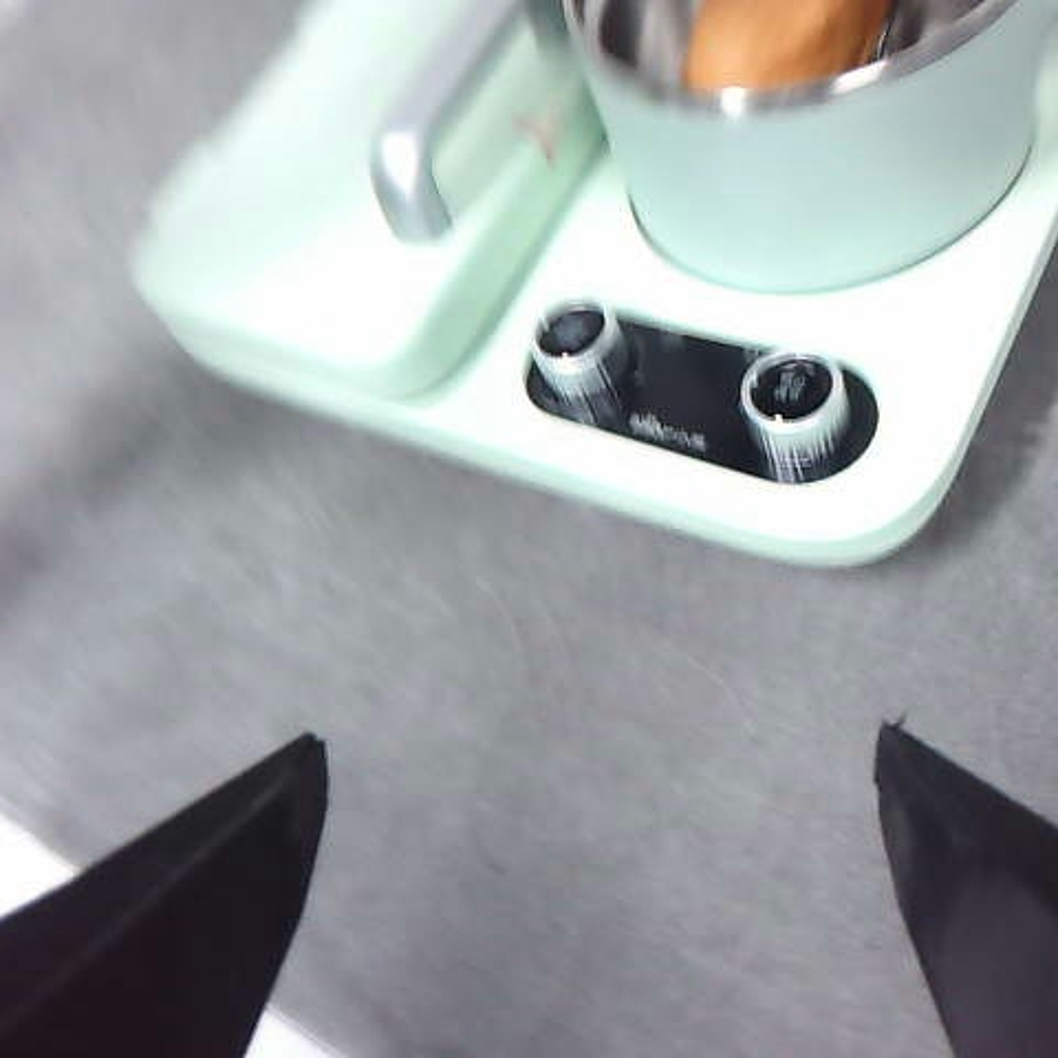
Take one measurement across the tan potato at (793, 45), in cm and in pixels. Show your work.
Real span: about 5.7 cm
Edges: (691, 45), (876, 45)
Span in pixels = 876 - 691 = 185 px
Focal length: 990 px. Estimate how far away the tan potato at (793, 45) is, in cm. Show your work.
Distance = focal length * real span / span in pixels = 990 * 5.7 / 185 = 30.5 cm
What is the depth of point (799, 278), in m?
0.351
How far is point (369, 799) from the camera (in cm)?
37.6
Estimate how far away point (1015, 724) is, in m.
0.322
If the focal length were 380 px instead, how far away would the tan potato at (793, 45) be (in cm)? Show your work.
Distance = focal length * real span / span in pixels = 380 * 5.7 / 185 = 11.7 cm
